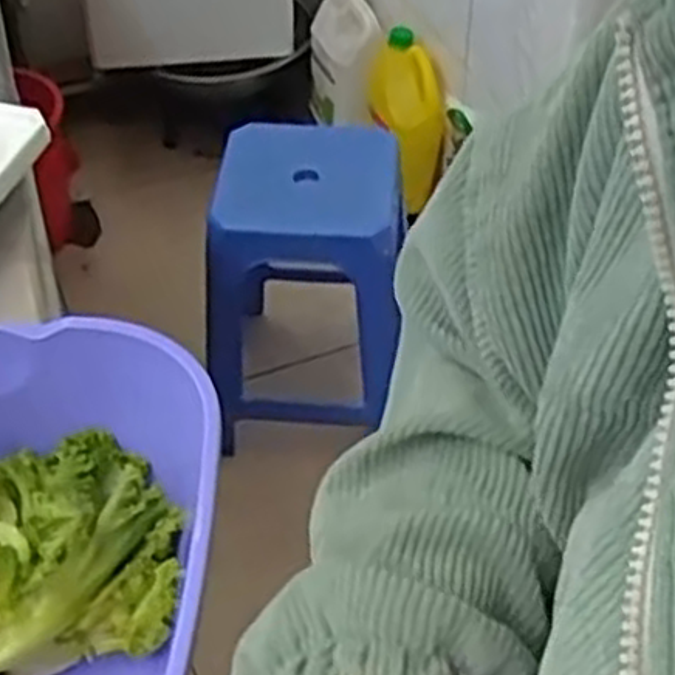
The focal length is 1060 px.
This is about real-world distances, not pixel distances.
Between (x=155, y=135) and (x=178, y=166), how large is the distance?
79mm

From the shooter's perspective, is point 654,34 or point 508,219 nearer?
point 654,34

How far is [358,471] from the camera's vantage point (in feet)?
1.286

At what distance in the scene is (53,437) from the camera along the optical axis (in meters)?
0.689

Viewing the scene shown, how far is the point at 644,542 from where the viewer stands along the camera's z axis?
0.783ft

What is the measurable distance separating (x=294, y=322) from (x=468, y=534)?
62.71 inches

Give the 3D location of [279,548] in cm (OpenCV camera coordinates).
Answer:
(-8.5, 31.0, 154.7)

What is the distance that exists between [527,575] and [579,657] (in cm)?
8.0

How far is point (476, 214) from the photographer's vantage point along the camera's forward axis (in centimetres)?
36.0

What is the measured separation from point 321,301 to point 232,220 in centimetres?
50.4

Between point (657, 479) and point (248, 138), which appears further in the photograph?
point (248, 138)

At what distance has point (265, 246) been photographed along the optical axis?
1481 mm

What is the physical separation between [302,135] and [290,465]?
49.7cm

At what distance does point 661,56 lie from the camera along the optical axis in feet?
0.742

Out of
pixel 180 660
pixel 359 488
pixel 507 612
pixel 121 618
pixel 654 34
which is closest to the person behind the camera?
pixel 654 34

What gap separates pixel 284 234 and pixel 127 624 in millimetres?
945

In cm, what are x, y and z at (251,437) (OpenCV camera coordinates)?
(-13.2, 15.4, 163.3)

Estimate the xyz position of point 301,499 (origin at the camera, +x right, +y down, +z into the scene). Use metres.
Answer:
(-0.054, 0.243, 1.587)

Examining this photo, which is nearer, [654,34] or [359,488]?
[654,34]

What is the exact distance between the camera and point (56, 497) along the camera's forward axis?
0.558 meters

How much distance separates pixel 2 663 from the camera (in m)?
0.521

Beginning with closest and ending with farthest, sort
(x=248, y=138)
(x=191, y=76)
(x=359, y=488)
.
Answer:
(x=359, y=488), (x=248, y=138), (x=191, y=76)

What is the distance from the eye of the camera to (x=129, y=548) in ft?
1.881
